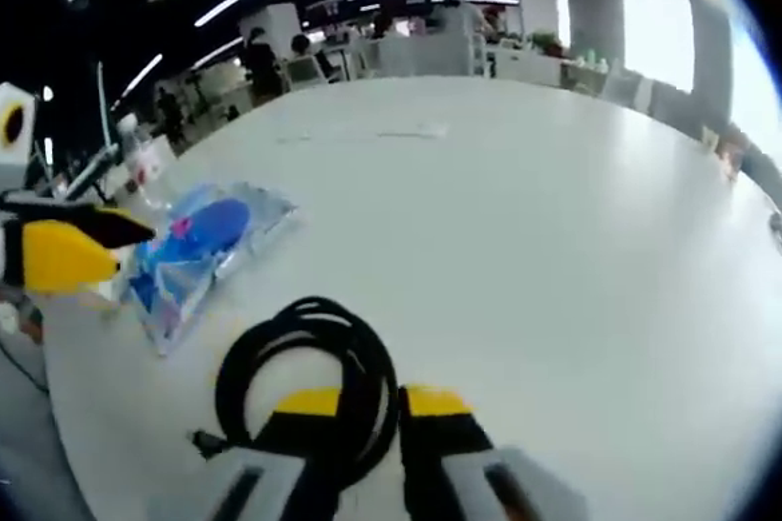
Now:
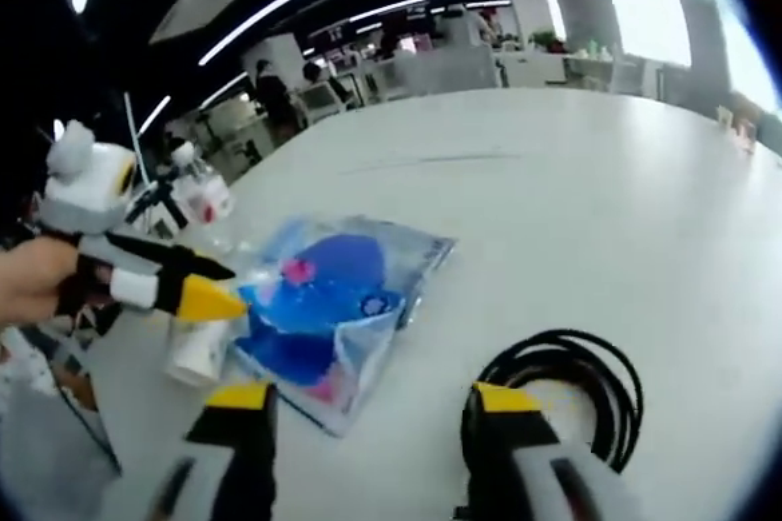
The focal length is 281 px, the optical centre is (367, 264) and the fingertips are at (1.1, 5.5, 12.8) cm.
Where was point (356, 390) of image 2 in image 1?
[178, 321]
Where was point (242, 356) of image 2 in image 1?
[131, 290]
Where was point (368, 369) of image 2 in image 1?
[189, 305]
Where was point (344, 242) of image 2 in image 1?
[224, 205]
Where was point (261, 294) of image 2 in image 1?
[152, 244]
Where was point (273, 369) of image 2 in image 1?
[145, 301]
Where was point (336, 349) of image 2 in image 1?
[157, 283]
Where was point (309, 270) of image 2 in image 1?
[187, 226]
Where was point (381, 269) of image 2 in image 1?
[239, 229]
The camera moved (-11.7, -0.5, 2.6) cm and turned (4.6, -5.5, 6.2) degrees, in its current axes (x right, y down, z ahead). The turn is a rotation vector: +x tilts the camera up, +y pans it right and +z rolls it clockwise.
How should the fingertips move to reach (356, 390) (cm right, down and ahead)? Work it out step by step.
Match in image 1: (178, 321)
Lens distortion: too large to triangulate
Depth ≈ 16.7 cm
Right of the camera ≈ -0.7 cm
Down from the camera ≈ 8.1 cm
Offset = (right, down, depth) − fingertips = (-0.7, 8.1, 16.7) − (1.1, 5.5, 12.8) = (-1.8, 2.6, 3.9) cm
Would closing now pinch that exact spot? no
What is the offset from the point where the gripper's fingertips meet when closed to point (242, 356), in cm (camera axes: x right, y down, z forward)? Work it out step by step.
Match in image 1: (131, 290)
Lens distortion: too large to triangulate
Depth ≈ 21.9 cm
Right of the camera ≈ -10.9 cm
Down from the camera ≈ 8.0 cm
Offset = (right, down, depth) − fingertips = (-10.9, 8.0, 21.9) − (1.1, 5.5, 12.8) = (-12.0, 2.5, 9.1) cm
Would closing now pinch that exact spot? no
